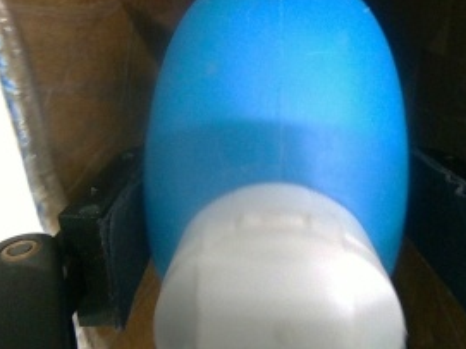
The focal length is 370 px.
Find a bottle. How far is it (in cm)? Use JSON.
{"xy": [275, 140], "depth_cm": 5.6}
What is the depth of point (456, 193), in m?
0.07
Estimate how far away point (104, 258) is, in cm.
6.3
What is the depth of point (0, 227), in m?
0.30
